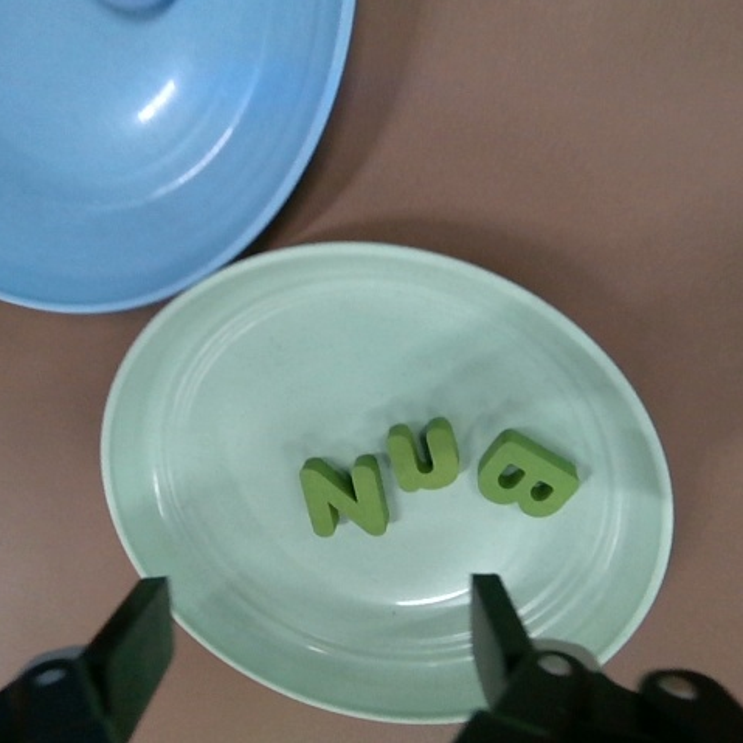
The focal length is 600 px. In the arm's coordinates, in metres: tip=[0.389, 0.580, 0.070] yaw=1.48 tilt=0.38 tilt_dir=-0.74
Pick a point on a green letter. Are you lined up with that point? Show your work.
Green letter: pixel (332, 494)
Going straight down, the gripper lands at: (368, 471)
Offset right in the picture ≈ -0.013 m
Offset up in the picture ≈ -0.010 m
Picture right, in the arm's axes = (cos(yaw), sin(yaw)) = (cos(1.48), sin(1.48)) = (0.091, 0.996)
Picture up, in the arm's axes = (-sin(yaw), cos(yaw)) = (-0.996, 0.091)
Move = offset right · picture right + offset up · picture up = -0.013 · (0.091, 0.996) + (-0.010) · (-0.996, 0.091) = (0.009, -0.014) m
Goal = tip + move = (0.389, 0.580) + (0.009, -0.014) = (0.398, 0.566) m
Length of the move = √(0.009² + (-0.014)²) = 0.017 m
Lined up (within 0.02 m)? 0.017 < 0.02, so yes
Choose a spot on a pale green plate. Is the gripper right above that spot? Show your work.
Pale green plate: pixel (290, 359)
Going straight down, the gripper lands at: (368, 471)
Offset right in the picture ≈ -0.029 m
Offset up in the picture ≈ 0.040 m
Picture right, in the arm's axes = (cos(yaw), sin(yaw)) = (cos(1.48), sin(1.48)) = (0.091, 0.996)
Picture up, in the arm's axes = (-sin(yaw), cos(yaw)) = (-0.996, 0.091)
Move = offset right · picture right + offset up · picture up = -0.029 · (0.091, 0.996) + 0.040 · (-0.996, 0.091) = (-0.042, -0.025) m
Goal = tip + move = (0.389, 0.580) + (-0.042, -0.025) = (0.347, 0.555) m
Length of the move = √((-0.042)² + (-0.025)²) = 0.049 m
Lined up (within 0.02 m)? 0.049 ≥ 0.02, so no
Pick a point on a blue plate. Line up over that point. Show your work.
Blue plate: pixel (101, 152)
Going straight down, the gripper lands at: (368, 471)
Offset right in the picture ≈ -0.089 m
Offset up in the picture ≈ 0.109 m
Picture right, in the arm's axes = (cos(yaw), sin(yaw)) = (cos(1.48), sin(1.48)) = (0.091, 0.996)
Picture up, in the arm's axes = (-sin(yaw), cos(yaw)) = (-0.996, 0.091)
Move = offset right · picture right + offset up · picture up = -0.089 · (0.091, 0.996) + 0.109 · (-0.996, 0.091) = (-0.117, -0.079) m
Goal = tip + move = (0.389, 0.580) + (-0.117, -0.079) = (0.272, 0.501) m
Length of the move = √((-0.117)² + (-0.079)²) = 0.141 m
Lined up to begin with (within 0.02 m)? 0.141 ≥ 0.02, so no
